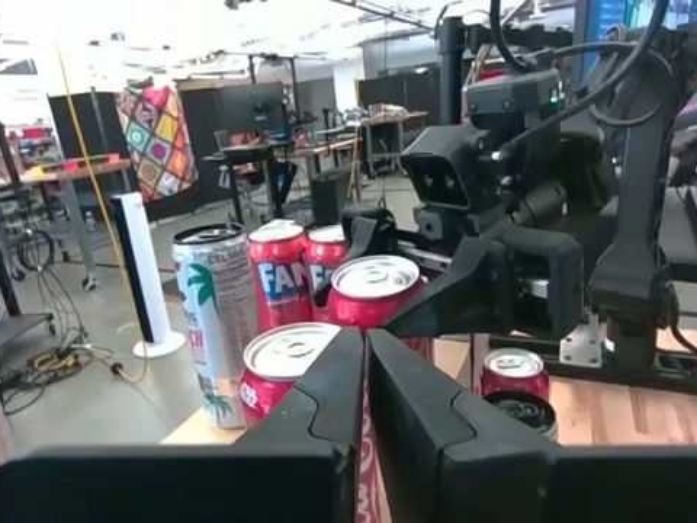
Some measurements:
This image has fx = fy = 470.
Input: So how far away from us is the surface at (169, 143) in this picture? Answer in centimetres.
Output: Approximately 537.9 centimetres.
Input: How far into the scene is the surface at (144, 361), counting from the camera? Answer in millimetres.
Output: It's roughly 2571 millimetres from the lens.
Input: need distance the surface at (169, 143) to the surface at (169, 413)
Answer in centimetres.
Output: That's roughly 409.5 centimetres.
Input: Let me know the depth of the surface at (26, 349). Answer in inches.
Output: Around 109.5 inches.
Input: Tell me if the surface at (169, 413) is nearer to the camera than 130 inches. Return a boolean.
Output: True
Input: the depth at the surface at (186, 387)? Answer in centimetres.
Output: Its depth is about 229.0 centimetres.
